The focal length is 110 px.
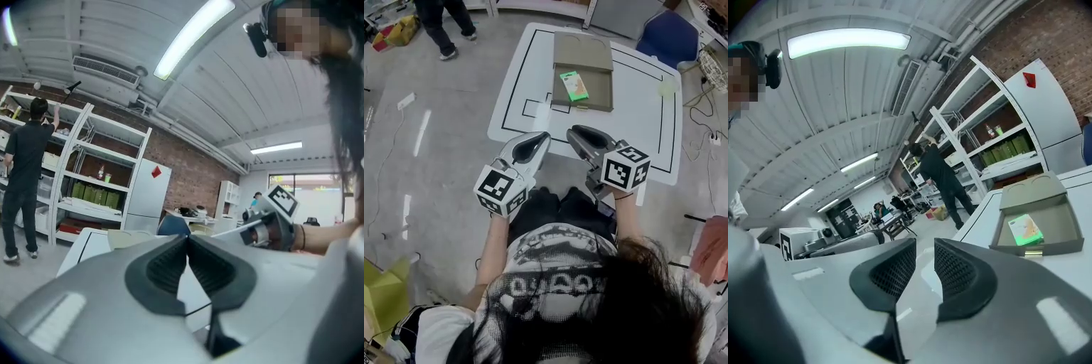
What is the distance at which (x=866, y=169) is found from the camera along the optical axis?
188.28 inches

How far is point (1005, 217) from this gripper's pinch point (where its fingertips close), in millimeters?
393

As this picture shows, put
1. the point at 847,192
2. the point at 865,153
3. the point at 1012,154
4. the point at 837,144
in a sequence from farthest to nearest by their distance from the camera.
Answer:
the point at 847,192 > the point at 865,153 > the point at 837,144 > the point at 1012,154

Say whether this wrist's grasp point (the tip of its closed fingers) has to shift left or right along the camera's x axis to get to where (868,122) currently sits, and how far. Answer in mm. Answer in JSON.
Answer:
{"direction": "left", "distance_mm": 902}

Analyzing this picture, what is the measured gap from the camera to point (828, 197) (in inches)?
180.03

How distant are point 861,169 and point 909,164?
7.810ft

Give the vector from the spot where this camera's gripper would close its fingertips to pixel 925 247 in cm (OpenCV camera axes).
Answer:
(26.2, 116.2, 167.4)

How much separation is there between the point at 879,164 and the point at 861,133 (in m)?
2.420

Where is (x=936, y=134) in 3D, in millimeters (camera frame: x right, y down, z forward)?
(650, -1200, 2521)

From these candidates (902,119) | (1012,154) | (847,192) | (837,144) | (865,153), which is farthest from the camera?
(847,192)

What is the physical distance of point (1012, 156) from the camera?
110.0cm

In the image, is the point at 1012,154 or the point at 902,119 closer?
the point at 1012,154

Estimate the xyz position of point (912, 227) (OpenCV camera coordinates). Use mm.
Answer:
(54, 1340, 3049)

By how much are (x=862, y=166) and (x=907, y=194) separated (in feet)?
7.405

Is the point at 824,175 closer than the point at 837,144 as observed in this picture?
No

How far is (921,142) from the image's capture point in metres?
2.442

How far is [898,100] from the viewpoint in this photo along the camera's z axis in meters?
1.830

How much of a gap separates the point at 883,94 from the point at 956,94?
4.635 feet

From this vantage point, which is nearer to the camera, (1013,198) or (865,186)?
(1013,198)

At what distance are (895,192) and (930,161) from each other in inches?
158.84

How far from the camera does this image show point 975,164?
67.62 inches

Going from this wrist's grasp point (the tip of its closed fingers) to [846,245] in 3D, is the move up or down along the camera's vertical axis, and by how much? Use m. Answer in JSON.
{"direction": "down", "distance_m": 0.028}

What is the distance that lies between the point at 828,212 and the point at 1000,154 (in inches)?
265.23

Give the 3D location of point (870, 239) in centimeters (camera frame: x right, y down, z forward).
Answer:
(-5.3, 7.4, 12.6)

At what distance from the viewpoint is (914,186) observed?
4157mm

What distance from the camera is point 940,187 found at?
1552 mm

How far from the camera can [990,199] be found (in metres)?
0.479
